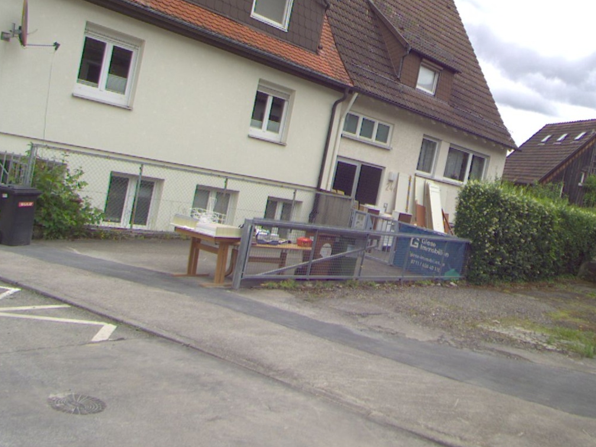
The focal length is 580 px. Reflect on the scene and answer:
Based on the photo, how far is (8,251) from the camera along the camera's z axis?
31.4 feet

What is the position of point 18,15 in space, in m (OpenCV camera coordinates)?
(-5.14, -3.76, 11.74)

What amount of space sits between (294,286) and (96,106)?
21.5 feet

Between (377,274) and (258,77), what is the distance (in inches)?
240

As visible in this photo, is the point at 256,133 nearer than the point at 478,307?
No

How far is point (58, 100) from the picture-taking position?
12.5 meters

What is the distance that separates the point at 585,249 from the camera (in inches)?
624

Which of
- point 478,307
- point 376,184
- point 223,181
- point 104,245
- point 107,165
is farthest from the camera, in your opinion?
point 376,184

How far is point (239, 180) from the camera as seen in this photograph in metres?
15.4

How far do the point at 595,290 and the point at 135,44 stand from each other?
12.6 metres

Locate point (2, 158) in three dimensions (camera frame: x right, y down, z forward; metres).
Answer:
(-5.63, -1.23, 12.32)

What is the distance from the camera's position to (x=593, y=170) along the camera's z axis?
3466 cm

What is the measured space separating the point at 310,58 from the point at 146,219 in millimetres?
6102

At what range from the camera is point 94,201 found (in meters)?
13.3

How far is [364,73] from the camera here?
17506 millimetres

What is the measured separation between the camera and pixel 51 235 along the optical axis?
10776 mm

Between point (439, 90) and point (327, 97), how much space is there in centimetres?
552

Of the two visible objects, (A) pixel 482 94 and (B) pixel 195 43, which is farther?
(A) pixel 482 94

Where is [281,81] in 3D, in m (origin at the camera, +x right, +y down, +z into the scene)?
(-0.41, -3.62, 15.58)

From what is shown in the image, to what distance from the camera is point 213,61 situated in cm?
1428

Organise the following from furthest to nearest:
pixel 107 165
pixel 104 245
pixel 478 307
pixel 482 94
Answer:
pixel 482 94 > pixel 107 165 > pixel 104 245 > pixel 478 307

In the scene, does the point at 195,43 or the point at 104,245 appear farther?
the point at 195,43

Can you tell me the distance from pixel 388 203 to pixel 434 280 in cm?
781
